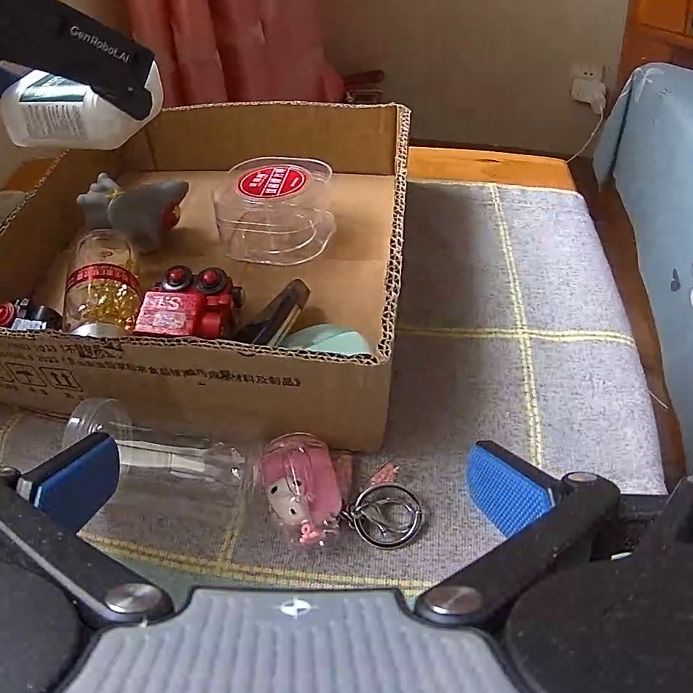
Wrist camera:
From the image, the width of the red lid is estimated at 7.3 cm.
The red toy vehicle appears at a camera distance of 29.0 cm.
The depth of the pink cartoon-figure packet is 23.6 cm.
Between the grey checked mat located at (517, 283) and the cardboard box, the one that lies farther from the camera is the grey checked mat.
